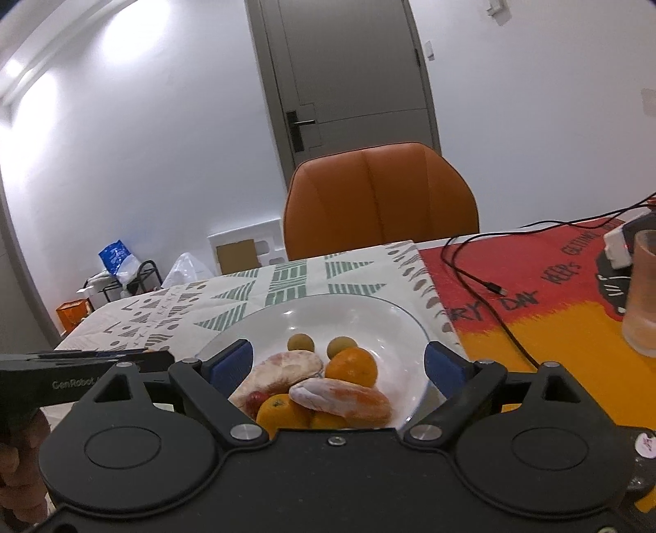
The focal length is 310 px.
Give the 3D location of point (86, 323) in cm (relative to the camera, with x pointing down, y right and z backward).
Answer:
(10.9, -52.4, -47.2)

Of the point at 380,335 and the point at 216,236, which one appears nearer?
the point at 380,335

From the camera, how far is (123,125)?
4.591 ft

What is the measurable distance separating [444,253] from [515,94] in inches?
28.24

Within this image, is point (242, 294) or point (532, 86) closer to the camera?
point (242, 294)

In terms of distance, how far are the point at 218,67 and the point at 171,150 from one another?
555 millimetres

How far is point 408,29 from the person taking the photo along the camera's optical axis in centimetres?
126.8

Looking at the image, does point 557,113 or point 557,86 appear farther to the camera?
point 557,113

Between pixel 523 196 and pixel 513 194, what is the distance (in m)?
0.065

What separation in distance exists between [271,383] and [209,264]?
1726 millimetres

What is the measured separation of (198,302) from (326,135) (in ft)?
4.377

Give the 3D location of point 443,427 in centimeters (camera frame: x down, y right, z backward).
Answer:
(3.4, 2.3, -5.7)

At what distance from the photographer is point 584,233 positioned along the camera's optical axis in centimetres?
40.6

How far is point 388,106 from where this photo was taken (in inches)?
57.46

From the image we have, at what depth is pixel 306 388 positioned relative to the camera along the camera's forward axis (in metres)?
0.188

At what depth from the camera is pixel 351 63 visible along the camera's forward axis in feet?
4.463

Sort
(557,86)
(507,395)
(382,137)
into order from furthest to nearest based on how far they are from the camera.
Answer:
(382,137), (557,86), (507,395)

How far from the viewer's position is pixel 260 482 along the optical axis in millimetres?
42

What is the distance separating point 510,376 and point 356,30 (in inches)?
70.50

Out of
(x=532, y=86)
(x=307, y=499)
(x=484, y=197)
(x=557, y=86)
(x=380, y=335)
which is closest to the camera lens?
(x=307, y=499)

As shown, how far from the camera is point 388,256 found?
1.507 feet

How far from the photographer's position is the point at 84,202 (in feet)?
5.133

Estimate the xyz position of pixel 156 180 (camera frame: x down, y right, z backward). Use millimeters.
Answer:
(-547, -1098, -1564)
